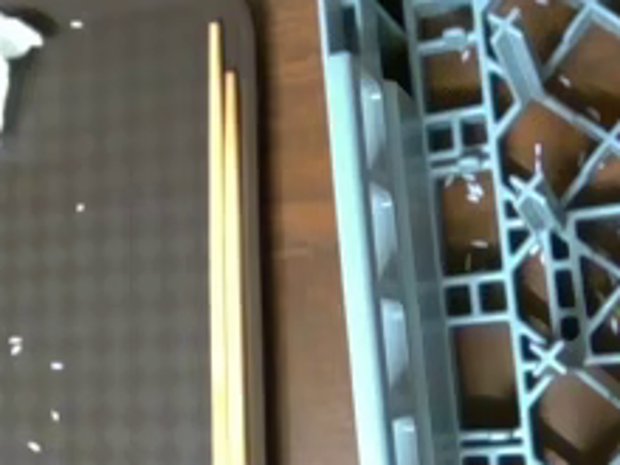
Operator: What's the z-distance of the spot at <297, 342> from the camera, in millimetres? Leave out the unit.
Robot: 401
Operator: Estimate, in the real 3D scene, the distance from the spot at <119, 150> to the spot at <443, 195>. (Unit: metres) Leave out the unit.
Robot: 0.16
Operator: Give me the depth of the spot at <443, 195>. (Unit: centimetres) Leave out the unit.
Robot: 38
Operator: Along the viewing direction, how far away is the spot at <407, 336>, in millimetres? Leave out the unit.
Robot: 313
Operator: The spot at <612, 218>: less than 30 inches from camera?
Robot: yes
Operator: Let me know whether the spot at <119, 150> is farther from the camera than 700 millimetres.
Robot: no
